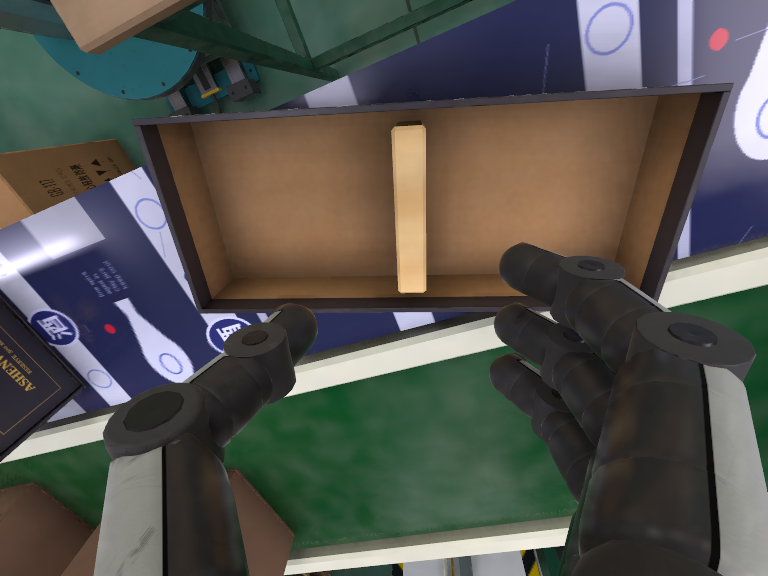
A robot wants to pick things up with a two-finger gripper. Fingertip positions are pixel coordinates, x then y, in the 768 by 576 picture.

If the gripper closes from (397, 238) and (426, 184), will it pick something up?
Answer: No

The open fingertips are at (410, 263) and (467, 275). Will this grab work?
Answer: No

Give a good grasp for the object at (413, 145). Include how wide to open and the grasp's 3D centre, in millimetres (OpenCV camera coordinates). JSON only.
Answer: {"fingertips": [[381, 207], [440, 205]], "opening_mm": 42, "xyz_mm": [19, -59, 255]}

